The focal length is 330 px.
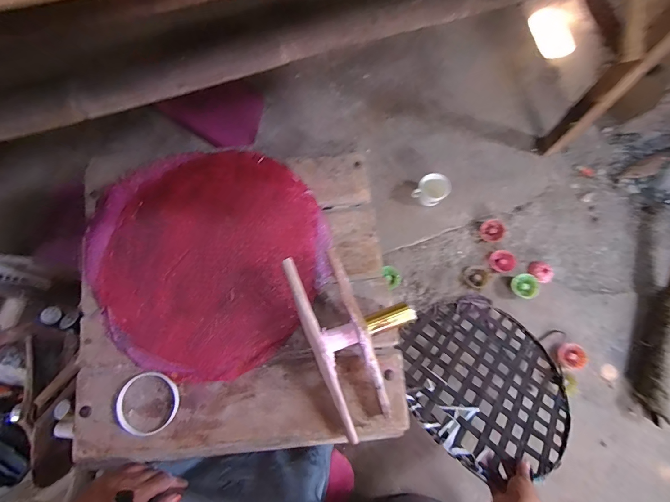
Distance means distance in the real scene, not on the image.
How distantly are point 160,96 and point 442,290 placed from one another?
0.79 m

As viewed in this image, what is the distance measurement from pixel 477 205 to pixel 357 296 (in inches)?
22.91

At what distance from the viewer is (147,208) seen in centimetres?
58.9

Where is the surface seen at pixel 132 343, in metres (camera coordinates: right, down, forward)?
(-0.323, 0.148, 0.531)

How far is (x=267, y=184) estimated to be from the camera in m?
0.60

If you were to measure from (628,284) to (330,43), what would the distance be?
1.00 m

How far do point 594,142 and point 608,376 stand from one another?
0.69 meters

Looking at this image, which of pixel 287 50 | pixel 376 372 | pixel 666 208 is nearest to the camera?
pixel 376 372

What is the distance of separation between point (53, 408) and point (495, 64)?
4.844 ft

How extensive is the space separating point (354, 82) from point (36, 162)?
1001 mm

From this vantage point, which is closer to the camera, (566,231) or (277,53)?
(277,53)

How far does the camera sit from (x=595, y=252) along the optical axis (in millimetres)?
947

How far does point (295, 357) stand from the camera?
21.46 inches

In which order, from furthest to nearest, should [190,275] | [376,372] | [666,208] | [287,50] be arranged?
[666,208] > [287,50] > [190,275] > [376,372]

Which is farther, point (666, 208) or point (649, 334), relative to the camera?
point (666, 208)

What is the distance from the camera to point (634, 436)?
0.81 m

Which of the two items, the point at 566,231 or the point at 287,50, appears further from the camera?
the point at 566,231

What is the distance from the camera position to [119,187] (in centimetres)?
58.5

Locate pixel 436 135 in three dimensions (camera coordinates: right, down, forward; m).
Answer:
(0.314, -0.358, 1.028)

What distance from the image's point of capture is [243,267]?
1.884ft

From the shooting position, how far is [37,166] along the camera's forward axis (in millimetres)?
1007

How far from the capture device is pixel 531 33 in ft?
3.68

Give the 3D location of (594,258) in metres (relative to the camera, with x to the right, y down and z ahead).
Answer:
(0.736, 0.022, 0.946)
